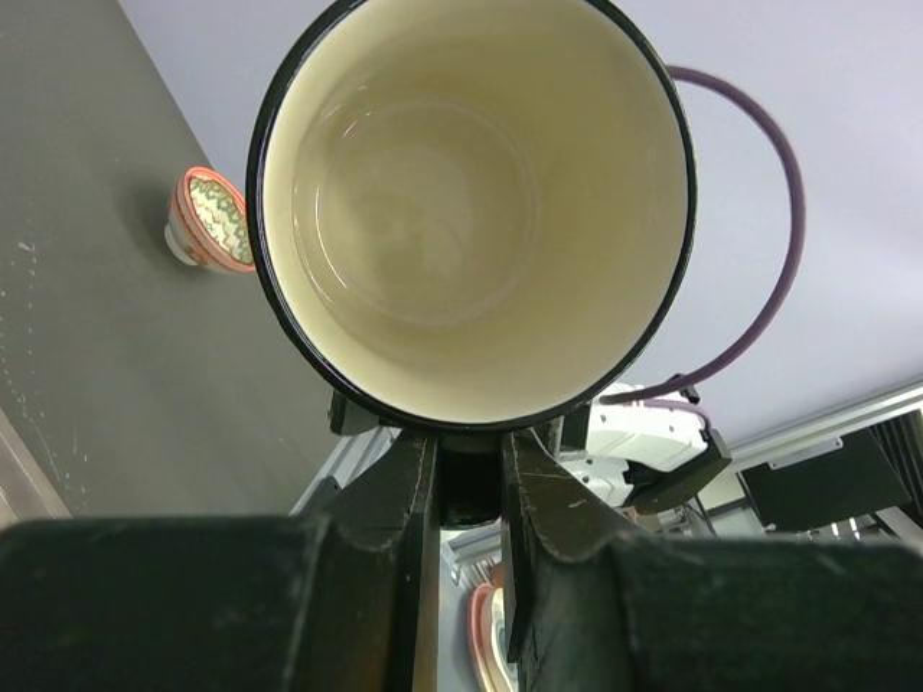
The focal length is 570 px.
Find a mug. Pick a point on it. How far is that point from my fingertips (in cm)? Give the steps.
Where the fingertips would meet: pixel (472, 419), depth ~ 14.9 cm
Mug: pixel (472, 166), depth ~ 13.9 cm
Ahead = object depth - fingertip depth = 13.9 - 14.9 = -1.0 cm
Right of the fingertips ~ 0.0 cm
Down from the fingertips ~ -6.4 cm
Straight-line distance = sqrt(ahead**2 + right**2 + down**2) = sqrt((-1.0)**2 + 0.0**2 + (-6.4)**2) = 6.5 cm
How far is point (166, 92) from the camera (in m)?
0.679
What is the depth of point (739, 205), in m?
0.716
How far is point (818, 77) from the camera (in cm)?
65.9
